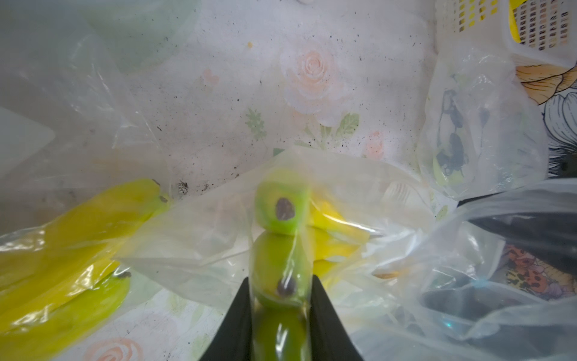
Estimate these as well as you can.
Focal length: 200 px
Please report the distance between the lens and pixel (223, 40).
Pixel (223, 40) appears at a camera distance of 218 mm.

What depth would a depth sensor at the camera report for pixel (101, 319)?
In this image, the depth of pixel (101, 319) is roughly 145 mm.

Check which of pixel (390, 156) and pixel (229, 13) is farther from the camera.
In terms of distance to the camera, between pixel (390, 156) and pixel (229, 13) the larger belongs to pixel (390, 156).

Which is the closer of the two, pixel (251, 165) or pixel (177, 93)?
Of pixel (251, 165) and pixel (177, 93), the one in front from the camera's view is pixel (177, 93).

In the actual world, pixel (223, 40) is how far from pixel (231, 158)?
Between pixel (223, 40) and pixel (231, 158), the distance is 119 mm.

